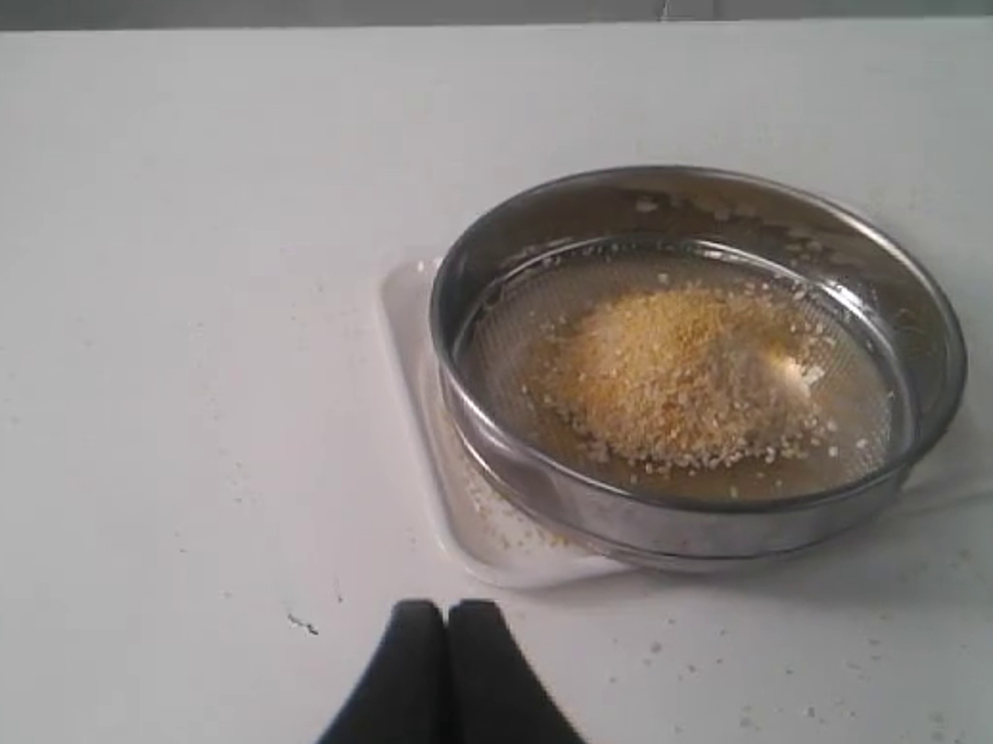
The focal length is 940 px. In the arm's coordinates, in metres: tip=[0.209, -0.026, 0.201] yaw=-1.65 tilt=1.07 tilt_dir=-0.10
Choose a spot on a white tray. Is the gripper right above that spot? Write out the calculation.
White tray: pixel (990, 451)
Spot straight below the gripper: below the picture
Gap right in the picture ~ 0.237 m
Gap up in the picture ~ 0.195 m
Picture right, in the arm's axes = (cos(yaw), sin(yaw)) = (cos(-1.65), sin(-1.65)) = (-0.079, -0.997)
Picture up, in the arm's axes = (-sin(yaw), cos(yaw)) = (0.997, -0.079)
Move = gap right * picture right + gap up * picture up = 0.237 * (-0.079, -0.997) + 0.195 * (0.997, -0.079) = (0.176, -0.252) m
New position = tip + move = (0.209, -0.026) + (0.176, -0.252) = (0.385, -0.278) m
Distance to move = sqrt(0.176**2 + (-0.252)**2) = 0.307 m
Lined up (within 0.02 m)? 0.307 >= 0.02, so no
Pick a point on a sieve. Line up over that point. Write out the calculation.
Sieve: pixel (875, 346)
Spot straight below the gripper: below the picture
Gap right in the picture ~ 0.198 m
Gap up in the picture ~ 0.240 m
Picture right, in the arm's axes = (cos(yaw), sin(yaw)) = (cos(-1.65), sin(-1.65)) = (-0.079, -0.997)
Picture up, in the arm's axes = (-sin(yaw), cos(yaw)) = (0.997, -0.079)
Move = gap right * picture right + gap up * picture up = 0.198 * (-0.079, -0.997) + 0.240 * (0.997, -0.079) = (0.224, -0.216) m
New position = tip + move = (0.209, -0.026) + (0.224, -0.216) = (0.433, -0.242) m
Distance to move = sqrt(0.224**2 + (-0.216)**2) = 0.311 m
Already lined up (within 0.02 m)? 0.311 >= 0.02, so no
